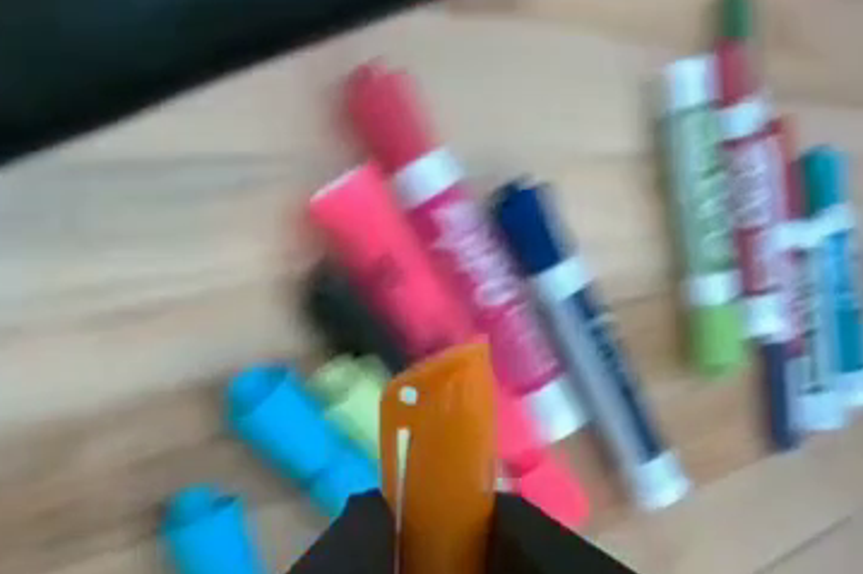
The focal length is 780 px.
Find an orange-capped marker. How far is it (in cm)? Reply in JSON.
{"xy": [441, 395], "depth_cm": 9.5}
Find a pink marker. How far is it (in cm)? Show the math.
Position in the image: (445, 212)
Endpoints: (361, 67), (568, 433)
Span in pixels = sqrt((568 - 361)**2 + (433 - 67)**2) = 420 px
True span ~ 12.1 cm
Depth = focal length * true span / span in pixels = 780 * 12.1 / 420 = 22.5 cm
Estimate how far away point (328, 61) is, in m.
0.21
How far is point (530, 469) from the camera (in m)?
0.23
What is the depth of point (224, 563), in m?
0.17
